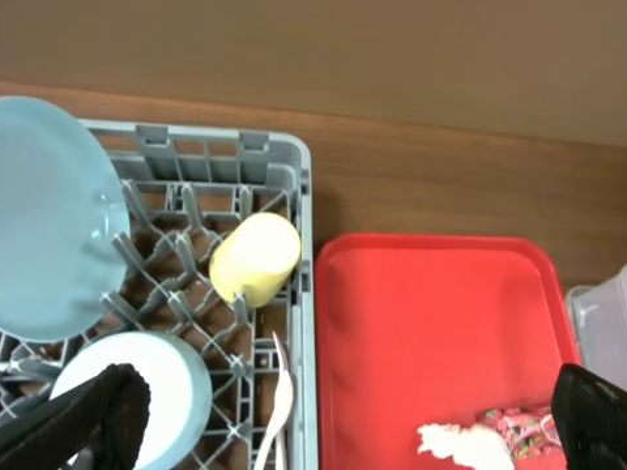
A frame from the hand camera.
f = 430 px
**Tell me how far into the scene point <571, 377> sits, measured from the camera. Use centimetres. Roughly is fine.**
approx. 8 centimetres

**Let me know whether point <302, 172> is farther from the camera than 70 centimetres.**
nope

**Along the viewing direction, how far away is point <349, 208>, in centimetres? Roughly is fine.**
approx. 52 centimetres

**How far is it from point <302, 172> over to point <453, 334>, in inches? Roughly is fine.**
approx. 10 inches

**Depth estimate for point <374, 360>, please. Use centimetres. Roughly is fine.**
approx. 44 centimetres

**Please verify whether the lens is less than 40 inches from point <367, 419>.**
yep

